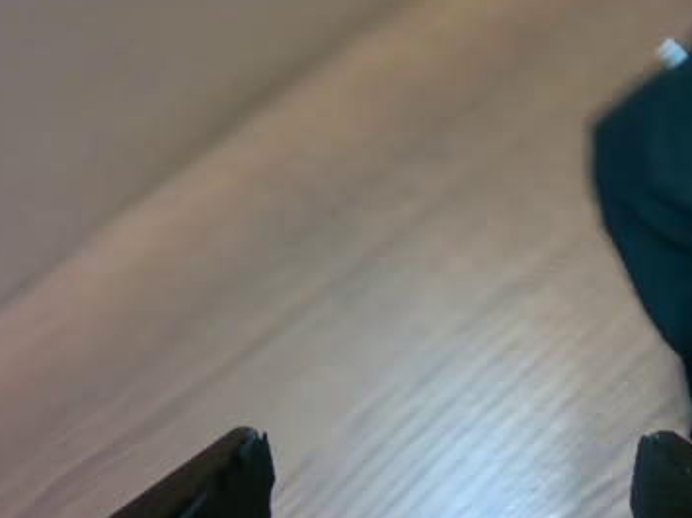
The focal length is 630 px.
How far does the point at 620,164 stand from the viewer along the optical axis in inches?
16.12

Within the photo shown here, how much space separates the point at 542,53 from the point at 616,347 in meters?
0.235

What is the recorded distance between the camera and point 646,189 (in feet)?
1.300

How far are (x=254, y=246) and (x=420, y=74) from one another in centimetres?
18.5

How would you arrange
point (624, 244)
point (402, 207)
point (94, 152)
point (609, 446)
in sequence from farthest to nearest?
point (94, 152), point (402, 207), point (624, 244), point (609, 446)

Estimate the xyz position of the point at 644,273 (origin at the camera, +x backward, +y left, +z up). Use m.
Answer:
(-0.378, -0.189, -0.010)

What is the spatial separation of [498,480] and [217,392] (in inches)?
7.73

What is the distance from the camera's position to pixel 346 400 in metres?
0.416

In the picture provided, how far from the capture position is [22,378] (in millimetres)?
506

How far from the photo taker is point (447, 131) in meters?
0.466

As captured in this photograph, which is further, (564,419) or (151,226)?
(151,226)

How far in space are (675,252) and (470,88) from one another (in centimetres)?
19.7

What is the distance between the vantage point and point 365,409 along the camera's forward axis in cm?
40.9

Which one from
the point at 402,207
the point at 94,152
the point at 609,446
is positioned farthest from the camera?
the point at 94,152

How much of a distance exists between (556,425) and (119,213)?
37.3 cm

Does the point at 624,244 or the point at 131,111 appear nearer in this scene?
the point at 624,244

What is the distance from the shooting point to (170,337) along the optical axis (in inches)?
18.81

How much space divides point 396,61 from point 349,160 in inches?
3.77

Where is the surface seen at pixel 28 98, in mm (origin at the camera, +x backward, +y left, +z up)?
(-441, 202, 105)

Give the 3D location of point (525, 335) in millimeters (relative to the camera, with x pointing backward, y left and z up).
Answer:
(-390, -114, -49)

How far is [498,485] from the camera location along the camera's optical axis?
0.365m

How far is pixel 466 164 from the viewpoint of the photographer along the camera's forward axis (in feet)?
1.477

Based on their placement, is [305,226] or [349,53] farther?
[349,53]
